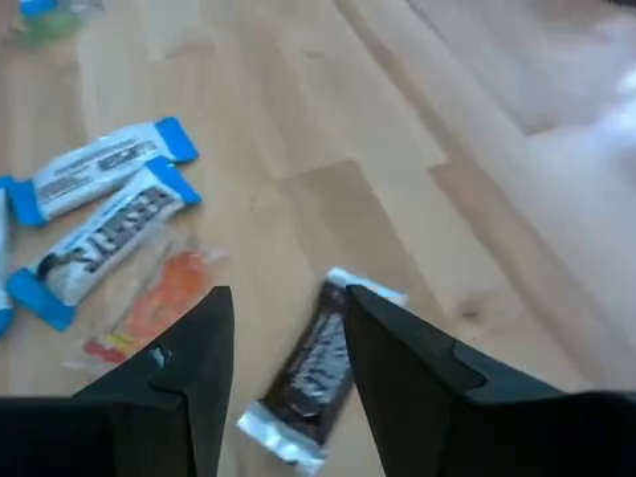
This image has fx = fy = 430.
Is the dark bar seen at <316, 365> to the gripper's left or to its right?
right

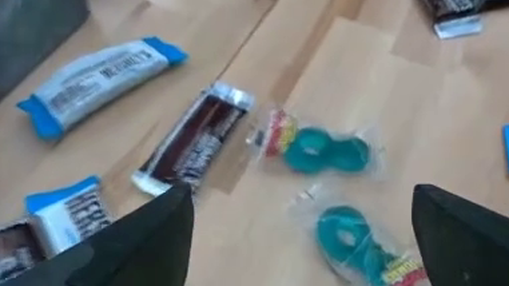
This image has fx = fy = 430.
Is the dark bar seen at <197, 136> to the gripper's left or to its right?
left

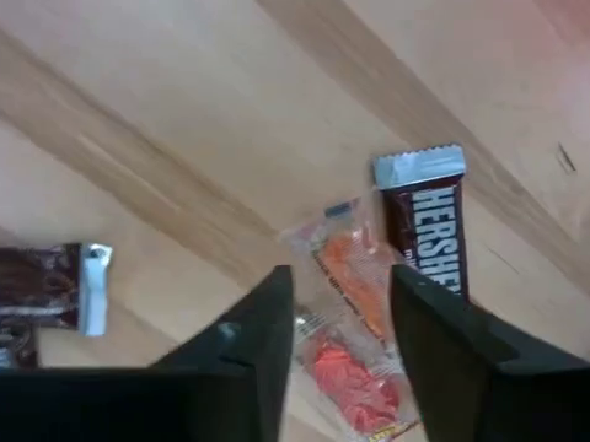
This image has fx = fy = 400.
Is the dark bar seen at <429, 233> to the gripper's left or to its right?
right

